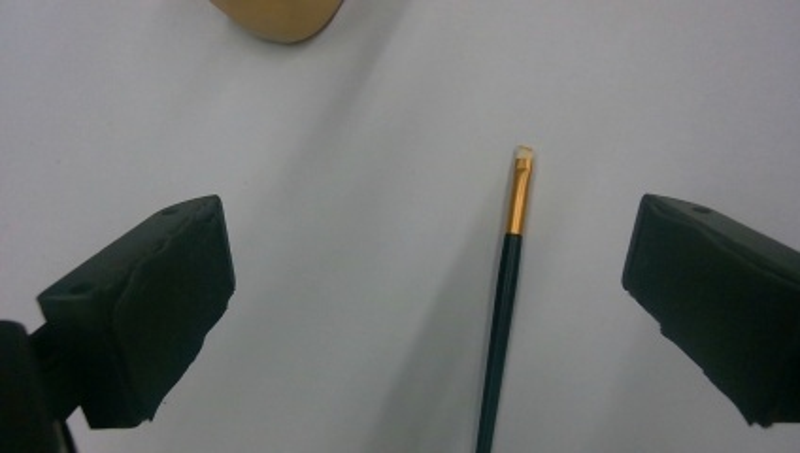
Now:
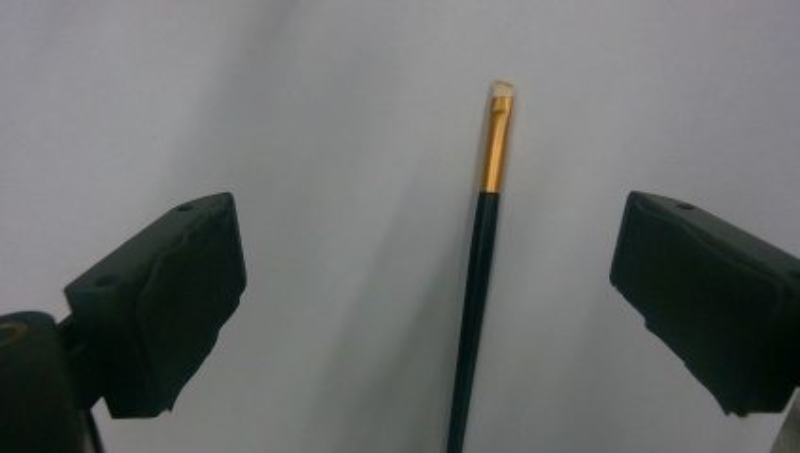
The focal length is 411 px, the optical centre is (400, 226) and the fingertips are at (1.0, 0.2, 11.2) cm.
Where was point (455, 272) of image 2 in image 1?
[483, 302]
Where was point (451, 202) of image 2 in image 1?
[481, 242]
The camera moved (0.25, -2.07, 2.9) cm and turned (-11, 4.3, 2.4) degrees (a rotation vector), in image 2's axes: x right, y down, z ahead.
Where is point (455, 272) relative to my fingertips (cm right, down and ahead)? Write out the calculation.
In image 1: (483, 302)
Lens distortion: small
Without the rotation = (483, 302) rotated by (11, -4.3, -2.4) degrees = (452, 219)
Shift in y = 219 - 272 = -53 px
Pixels from centre = 219 - 226 = -7 px
Depth = (focal length * move down - pixels from centre * move ahead) / shift = (411 * (-2.07) - (-7) * 2.9) / (-53) = (-850.77 - (-20.3)) / (-53) = -830.47 / (-53) = 15.7 cm
Right of the camera = (x - centre x) * depth / focal length = (455 - 400) * 15.7 / 411 = 2.1 cm
Down from the camera = (y - centre y) * depth / focal length = (272 - 226) * 15.7 / 411 = 1.8 cm
Offset = (right, down, depth) - fingertips = (2.1, 1.8, 15.7) - (1.0, 0.2, 11.2) = (1.1, 1.6, 4.5) cm
Would closing now pinch that exact spot? no
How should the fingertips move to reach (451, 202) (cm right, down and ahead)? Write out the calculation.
In image 1: (481, 242)
Lens distortion: small
Without the rotation = (481, 242) rotated by (11, -4.3, -2.4) degrees = (449, 160)
Shift in y = 160 - 202 = -42 px
Pixels from centre = 160 - 226 = -66 px
Depth = (focal length * move down - pixels from centre * move ahead) / shift = (411 * (-2.07) - (-66) * 2.9) / (-42) = (-850.77 - (-191.4)) / (-42) = -659.37 / (-42) = 15.7 cm
Right of the camera = (x - centre x) * depth / focal length = (451 - 400) * 15.7 / 411 = 1.9 cm
Down from the camera = (y - centre y) * depth / focal length = (202 - 226) * 15.7 / 411 = -0.9 cm
Offset = (right, down, depth) - fingertips = (1.9, -0.9, 15.7) - (1.0, 0.2, 11.2) = (0.9, -1.1, 4.5) cm
Would closing now pinch that exact spot? no
